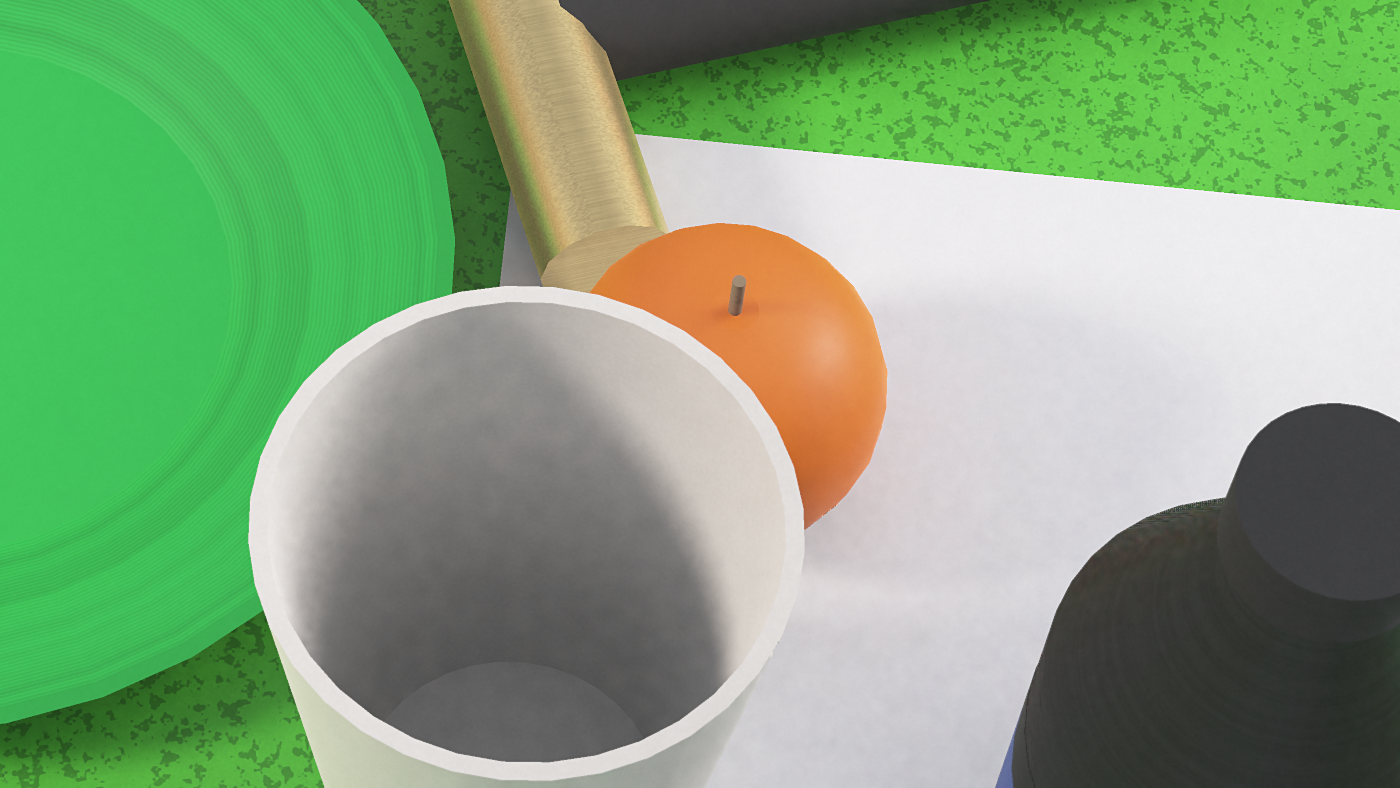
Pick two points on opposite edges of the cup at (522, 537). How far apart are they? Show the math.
Physical size ≈ 8.7 cm
Edges: (249, 537), (803, 537)
Apparent size = 803 - 249 = 554 px
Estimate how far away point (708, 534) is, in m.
0.649
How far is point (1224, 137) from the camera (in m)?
0.790
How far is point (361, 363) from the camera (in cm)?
62.1
